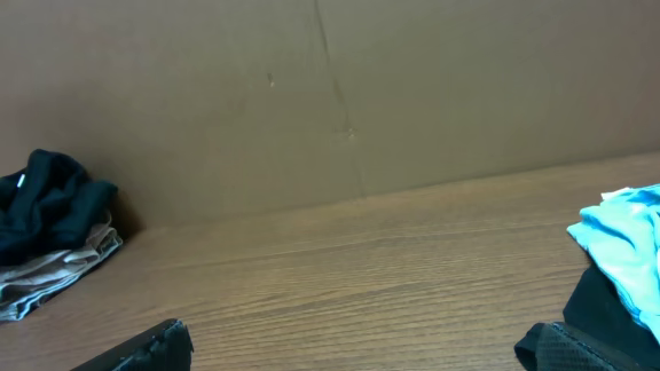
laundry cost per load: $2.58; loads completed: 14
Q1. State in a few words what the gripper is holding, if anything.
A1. Nothing, it looks empty

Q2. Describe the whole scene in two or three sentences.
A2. A brown wood-grain surface stretches across the view, with a plain brownish panel or wall behind it. Folded dark and greyish fabric is stacked at the left, and bright blue fabric lies over black fabric at the right. Two dark gripper tips show at the bottom edge, and the middle of the surface is clear.

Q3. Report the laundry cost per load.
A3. $2.58 per load

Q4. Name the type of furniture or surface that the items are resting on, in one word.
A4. Table

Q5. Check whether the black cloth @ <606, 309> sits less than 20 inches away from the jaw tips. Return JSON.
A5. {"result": true}

